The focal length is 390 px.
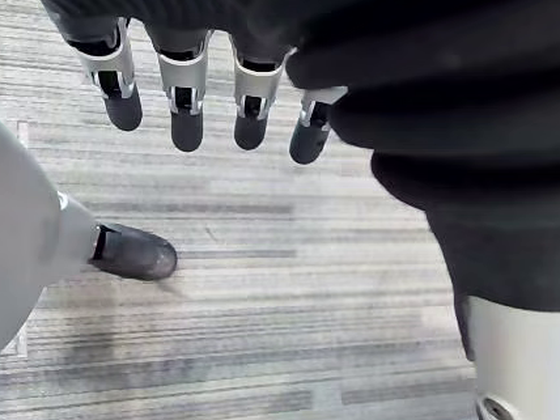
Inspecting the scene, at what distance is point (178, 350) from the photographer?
577 mm

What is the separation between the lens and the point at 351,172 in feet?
2.407

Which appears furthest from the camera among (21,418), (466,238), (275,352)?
(275,352)

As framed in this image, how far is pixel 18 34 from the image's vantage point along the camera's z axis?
1.853 feet

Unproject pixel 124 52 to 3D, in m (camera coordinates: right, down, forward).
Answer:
(-0.049, -0.050, 0.124)

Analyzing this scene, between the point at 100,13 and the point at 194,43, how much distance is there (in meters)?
0.038

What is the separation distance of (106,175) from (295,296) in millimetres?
349

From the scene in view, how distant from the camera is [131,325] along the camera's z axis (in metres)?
0.560

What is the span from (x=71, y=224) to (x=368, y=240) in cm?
51.9

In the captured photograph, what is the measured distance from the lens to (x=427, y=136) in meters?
0.064

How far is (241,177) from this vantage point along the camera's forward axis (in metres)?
0.655

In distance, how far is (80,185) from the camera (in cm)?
56.5

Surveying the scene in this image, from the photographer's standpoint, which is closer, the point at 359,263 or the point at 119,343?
the point at 119,343

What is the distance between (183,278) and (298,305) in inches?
7.61

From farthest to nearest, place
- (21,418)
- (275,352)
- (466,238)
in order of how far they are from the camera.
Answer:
1. (275,352)
2. (21,418)
3. (466,238)

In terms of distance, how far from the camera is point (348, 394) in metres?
0.658

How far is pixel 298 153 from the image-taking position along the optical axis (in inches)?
7.29

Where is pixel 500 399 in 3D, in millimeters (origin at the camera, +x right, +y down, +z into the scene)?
(56, 49, 106)

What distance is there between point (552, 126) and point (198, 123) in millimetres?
151

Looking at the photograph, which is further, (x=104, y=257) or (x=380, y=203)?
(x=380, y=203)

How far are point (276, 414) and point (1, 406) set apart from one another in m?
0.376

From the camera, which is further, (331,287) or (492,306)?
(331,287)

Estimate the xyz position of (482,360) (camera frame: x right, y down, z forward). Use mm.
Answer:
(51, 38, 103)
